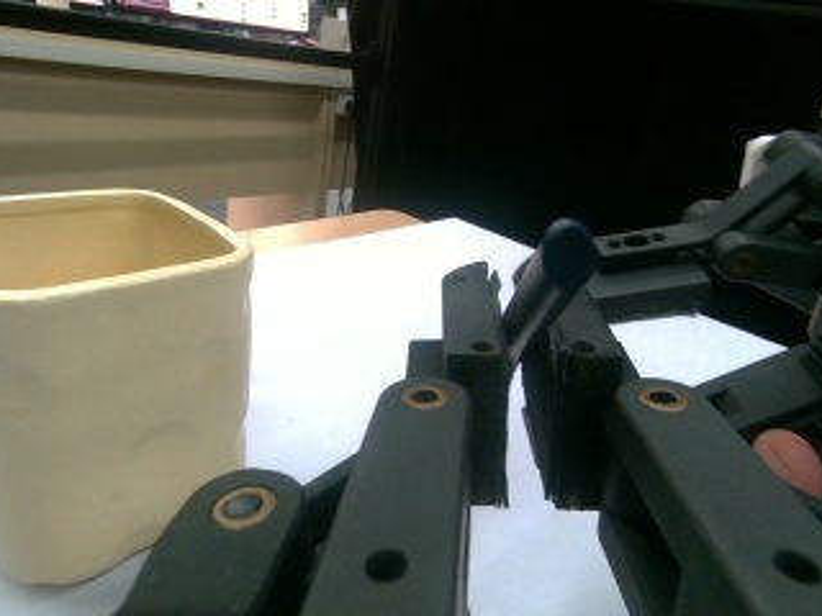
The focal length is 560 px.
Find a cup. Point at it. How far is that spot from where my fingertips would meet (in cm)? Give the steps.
Where the fingertips would meet: pixel (501, 317), depth ≈ 11.2 cm
Cup: pixel (78, 288), depth ≈ 14.7 cm
Ahead = object depth - fingertip depth = 14.7 - 11.2 = 3.5 cm
Right of the fingertips ≈ -10.9 cm
Down from the fingertips ≈ -0.7 cm
Distance = √(ahead² + right² + down²) = √(3.5² + (-10.9)² + (-0.7)²) = 11.5 cm
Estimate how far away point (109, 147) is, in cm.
142.5
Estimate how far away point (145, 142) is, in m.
1.48
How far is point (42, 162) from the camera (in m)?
1.33
